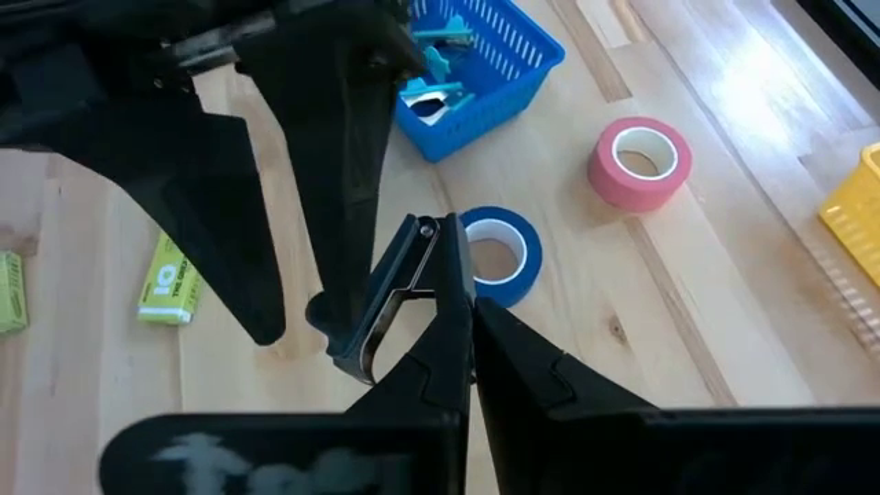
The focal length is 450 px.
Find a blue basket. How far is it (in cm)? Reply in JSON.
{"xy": [502, 69], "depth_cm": 32.8}
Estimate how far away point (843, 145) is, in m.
0.322
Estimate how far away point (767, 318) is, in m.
0.272
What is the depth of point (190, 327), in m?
0.274
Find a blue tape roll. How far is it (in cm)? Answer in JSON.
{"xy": [490, 222], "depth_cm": 27.4}
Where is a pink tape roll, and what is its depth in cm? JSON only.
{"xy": [634, 191], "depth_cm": 28.6}
